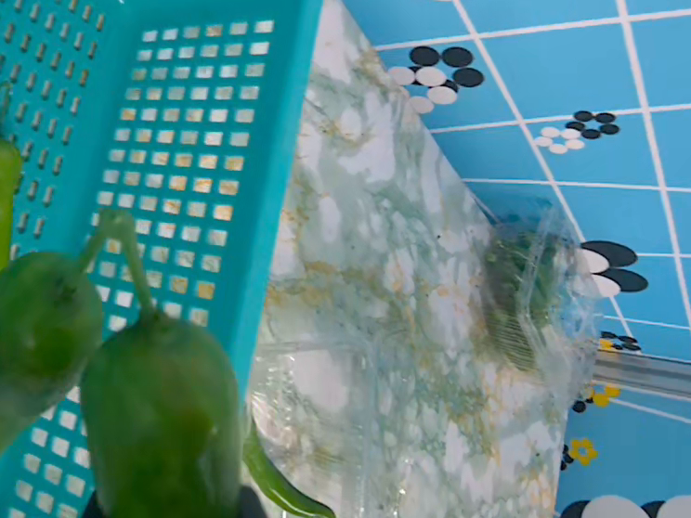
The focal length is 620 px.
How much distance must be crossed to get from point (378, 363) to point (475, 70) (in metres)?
0.246

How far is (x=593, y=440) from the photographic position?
0.999 m

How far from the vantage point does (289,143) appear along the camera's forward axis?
282 mm

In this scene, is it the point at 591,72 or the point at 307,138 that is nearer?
the point at 307,138

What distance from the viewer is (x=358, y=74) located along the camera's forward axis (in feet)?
1.778

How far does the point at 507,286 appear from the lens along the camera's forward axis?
733mm

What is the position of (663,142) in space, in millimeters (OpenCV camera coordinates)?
(245, -94, 597)

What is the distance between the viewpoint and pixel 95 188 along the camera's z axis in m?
0.308

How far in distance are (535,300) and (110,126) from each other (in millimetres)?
512

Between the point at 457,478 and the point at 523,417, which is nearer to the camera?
the point at 457,478

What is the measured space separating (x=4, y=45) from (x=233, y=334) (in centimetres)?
17.0

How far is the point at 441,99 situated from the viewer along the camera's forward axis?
1.971 feet

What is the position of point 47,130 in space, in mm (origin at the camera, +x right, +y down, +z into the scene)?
(-149, -60, 288)

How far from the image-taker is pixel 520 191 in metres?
0.697

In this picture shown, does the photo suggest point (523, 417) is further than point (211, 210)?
Yes

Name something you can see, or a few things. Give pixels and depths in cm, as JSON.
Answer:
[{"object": "small green pepper", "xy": [157, 416], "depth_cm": 7.8}]

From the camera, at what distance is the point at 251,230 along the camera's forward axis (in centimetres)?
26.8

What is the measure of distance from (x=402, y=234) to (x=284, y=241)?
0.583 ft
